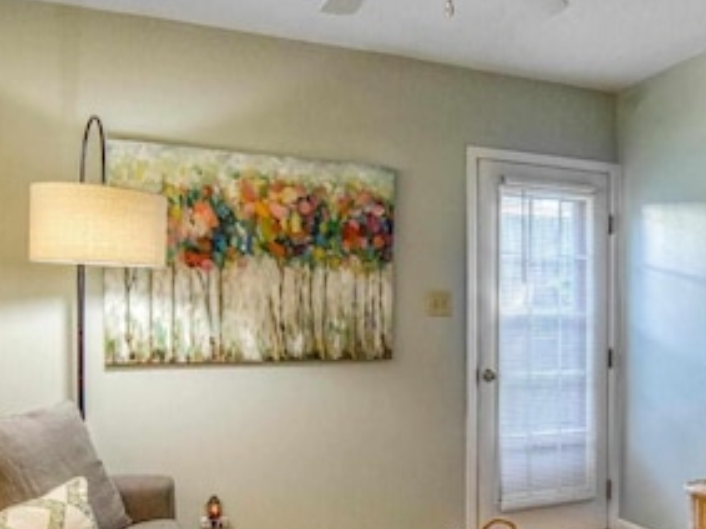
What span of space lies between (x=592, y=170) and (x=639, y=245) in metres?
0.52

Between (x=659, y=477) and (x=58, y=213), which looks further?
(x=659, y=477)

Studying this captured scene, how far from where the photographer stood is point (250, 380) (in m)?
3.35

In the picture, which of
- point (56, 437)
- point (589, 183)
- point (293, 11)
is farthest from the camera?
point (589, 183)

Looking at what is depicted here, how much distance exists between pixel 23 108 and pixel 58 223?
0.83m

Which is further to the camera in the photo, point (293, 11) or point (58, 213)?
point (293, 11)

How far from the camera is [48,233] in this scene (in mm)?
2716

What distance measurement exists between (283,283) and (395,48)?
1.30 m

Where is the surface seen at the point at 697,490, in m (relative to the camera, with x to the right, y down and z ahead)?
(1.50, 0.99, 2.70)

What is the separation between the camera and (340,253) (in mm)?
3436

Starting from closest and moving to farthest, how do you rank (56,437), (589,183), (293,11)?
(56,437), (293,11), (589,183)

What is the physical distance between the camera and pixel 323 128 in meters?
3.53

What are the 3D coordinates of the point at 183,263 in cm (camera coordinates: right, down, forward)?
(-71, 1, 329)

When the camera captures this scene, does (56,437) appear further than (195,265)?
No

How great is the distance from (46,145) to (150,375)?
1054 millimetres

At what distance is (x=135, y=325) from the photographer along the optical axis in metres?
3.25

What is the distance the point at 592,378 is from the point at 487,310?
78 cm

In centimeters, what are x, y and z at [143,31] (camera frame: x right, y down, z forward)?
(-87, -101, 339)

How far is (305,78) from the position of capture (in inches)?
139

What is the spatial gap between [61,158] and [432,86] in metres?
1.74

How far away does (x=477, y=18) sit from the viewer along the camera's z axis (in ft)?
10.2

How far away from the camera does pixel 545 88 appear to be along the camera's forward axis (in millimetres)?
3836

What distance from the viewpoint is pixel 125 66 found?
336 centimetres
